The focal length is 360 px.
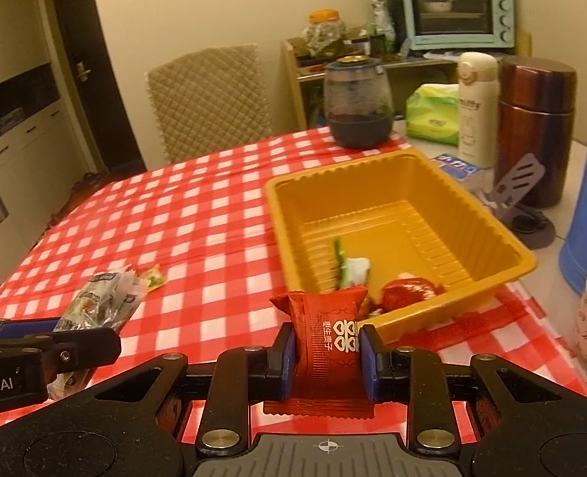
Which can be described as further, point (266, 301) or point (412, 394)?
point (266, 301)

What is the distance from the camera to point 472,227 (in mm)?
350

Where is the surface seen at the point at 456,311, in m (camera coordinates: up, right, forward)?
(-0.066, 0.147, 0.304)

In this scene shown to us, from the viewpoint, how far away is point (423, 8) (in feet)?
3.43

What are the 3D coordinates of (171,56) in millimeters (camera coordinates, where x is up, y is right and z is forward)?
(756, -521, 1339)

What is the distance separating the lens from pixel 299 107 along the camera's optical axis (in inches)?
47.31

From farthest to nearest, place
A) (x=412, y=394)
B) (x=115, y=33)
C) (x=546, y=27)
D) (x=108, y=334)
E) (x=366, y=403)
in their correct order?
(x=115, y=33)
(x=546, y=27)
(x=108, y=334)
(x=366, y=403)
(x=412, y=394)

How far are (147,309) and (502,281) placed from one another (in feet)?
1.28

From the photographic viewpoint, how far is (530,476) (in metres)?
0.04

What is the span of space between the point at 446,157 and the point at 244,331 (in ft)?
1.29

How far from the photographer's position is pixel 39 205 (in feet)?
7.43

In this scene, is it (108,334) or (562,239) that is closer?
(108,334)

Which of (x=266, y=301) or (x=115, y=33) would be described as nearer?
(x=266, y=301)

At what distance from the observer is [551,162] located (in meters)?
0.38

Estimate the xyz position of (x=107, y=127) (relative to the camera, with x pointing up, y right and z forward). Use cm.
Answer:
(101.5, -173.1, 297.2)

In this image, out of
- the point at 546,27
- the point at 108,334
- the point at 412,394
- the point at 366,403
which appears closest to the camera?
the point at 412,394

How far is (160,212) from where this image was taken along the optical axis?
619mm

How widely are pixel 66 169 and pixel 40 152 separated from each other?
0.38m

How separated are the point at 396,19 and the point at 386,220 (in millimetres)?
1076

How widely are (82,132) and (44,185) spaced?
0.74m

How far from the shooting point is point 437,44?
110.0 cm

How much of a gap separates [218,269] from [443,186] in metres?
0.29

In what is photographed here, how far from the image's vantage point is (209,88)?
1.24m
